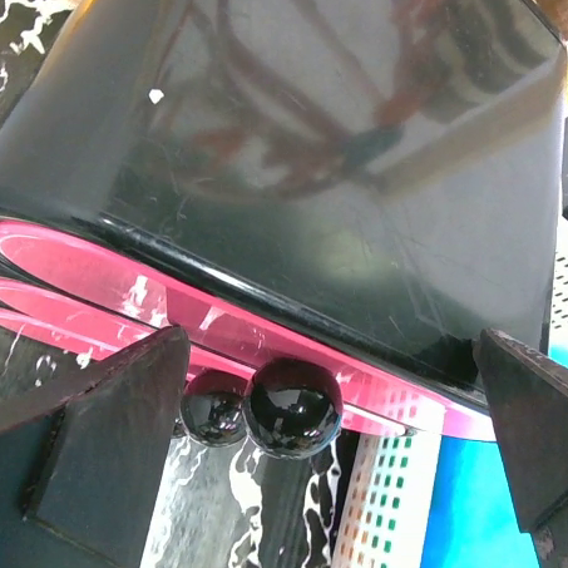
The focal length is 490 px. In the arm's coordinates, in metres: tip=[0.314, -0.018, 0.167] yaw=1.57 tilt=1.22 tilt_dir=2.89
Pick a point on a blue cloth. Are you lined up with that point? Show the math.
Blue cloth: pixel (473, 538)
Where the gripper would land if it went straight down: (336, 342)
Gap right in the picture: about 0.130 m
Gap up in the picture: about -0.082 m
Picture right, in the arm's axes = (cos(yaw), sin(yaw)) = (cos(1.57), sin(1.57)) = (0.001, 1.000)
Picture up, in the arm's axes = (-sin(yaw), cos(yaw)) = (-1.000, 0.001)
Move = gap right * picture right + gap up * picture up = 0.130 * (0.001, 1.000) + (-0.082) * (-1.000, 0.001) = (0.082, 0.130) m
New position = tip + move = (0.314, -0.018) + (0.082, 0.130) = (0.396, 0.112) m
Distance to move = sqrt(0.082^2 + 0.130^2) = 0.154 m
Lined up (within 0.02 m)? 0.154 >= 0.02, so no
